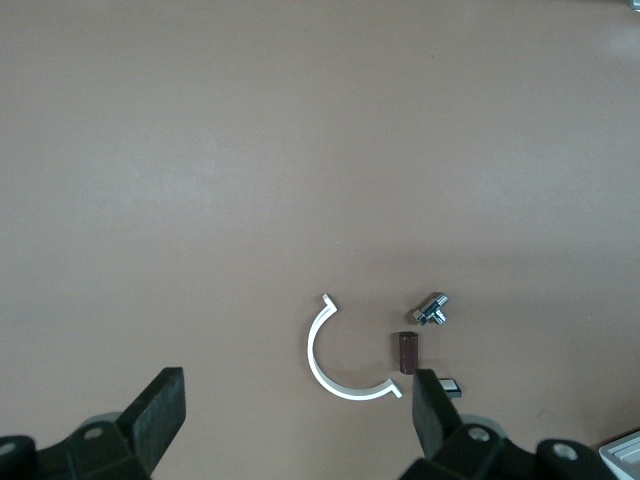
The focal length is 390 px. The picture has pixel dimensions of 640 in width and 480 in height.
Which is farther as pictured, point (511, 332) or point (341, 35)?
point (511, 332)

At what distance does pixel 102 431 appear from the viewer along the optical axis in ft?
0.343

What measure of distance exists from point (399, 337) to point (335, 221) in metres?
0.211

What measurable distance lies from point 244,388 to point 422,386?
1.762ft

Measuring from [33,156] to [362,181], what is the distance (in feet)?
1.644

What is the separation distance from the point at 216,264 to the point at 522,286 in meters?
0.488

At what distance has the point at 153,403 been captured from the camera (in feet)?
0.401

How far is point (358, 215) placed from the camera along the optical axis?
0.602 meters

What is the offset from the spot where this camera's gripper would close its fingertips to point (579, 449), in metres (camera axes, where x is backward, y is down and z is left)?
(0.068, -0.011, -0.074)

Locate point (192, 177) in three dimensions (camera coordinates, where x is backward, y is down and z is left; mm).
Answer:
(-591, -102, 200)

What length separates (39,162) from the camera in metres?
0.583

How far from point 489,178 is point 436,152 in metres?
0.094

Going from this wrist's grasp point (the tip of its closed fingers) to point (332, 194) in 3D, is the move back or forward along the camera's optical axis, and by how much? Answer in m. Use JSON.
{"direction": "forward", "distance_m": 0.435}

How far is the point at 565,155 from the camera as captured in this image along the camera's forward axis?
1.983ft

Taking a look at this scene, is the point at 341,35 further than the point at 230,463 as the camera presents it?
No

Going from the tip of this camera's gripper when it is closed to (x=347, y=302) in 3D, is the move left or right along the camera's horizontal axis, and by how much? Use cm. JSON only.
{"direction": "right", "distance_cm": 4.9}

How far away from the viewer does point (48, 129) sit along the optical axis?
58.0 cm

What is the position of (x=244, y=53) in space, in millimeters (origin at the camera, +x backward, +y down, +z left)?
(-579, -287, 118)

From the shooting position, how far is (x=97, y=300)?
602 millimetres

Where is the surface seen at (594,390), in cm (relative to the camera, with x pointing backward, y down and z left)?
(-63.7, 24.3, -45.0)

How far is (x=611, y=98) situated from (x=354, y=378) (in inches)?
23.53

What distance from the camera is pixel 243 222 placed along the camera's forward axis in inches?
23.57

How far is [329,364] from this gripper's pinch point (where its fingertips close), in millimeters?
474

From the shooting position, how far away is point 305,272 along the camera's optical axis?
1.992ft
